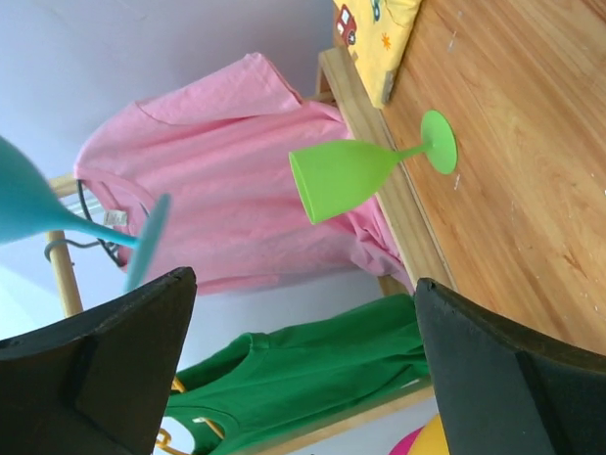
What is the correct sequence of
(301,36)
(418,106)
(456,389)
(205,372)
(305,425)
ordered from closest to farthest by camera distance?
(456,389) < (418,106) < (205,372) < (305,425) < (301,36)

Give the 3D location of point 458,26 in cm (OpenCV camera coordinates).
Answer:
(13.5, -17.4, 32.7)

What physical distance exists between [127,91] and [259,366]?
528mm

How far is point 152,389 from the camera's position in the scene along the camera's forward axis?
110mm

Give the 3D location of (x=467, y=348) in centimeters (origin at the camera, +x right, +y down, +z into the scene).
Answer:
(4.3, 3.2, 9.9)

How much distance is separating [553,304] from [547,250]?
0.05 m

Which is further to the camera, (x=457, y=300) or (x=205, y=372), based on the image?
(x=205, y=372)

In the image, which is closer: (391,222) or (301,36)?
(391,222)

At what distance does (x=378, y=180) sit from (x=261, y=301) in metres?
0.49

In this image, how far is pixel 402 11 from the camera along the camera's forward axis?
0.37 m

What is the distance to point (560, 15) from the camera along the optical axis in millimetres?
231

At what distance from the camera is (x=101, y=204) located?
615 mm

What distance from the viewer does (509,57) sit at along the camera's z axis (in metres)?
0.28

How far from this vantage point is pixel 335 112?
1.933 ft

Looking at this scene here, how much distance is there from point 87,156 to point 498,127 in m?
0.52

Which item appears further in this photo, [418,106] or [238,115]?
[238,115]

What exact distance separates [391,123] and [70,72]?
517 millimetres

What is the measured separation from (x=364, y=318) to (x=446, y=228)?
0.18 m

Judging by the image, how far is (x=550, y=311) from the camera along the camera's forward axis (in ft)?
1.11

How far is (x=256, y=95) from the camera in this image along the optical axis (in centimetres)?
52.4

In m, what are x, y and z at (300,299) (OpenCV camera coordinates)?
(-0.006, 0.154, 0.816)

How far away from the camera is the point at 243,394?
0.56m

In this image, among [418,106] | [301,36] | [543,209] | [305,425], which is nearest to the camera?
[543,209]
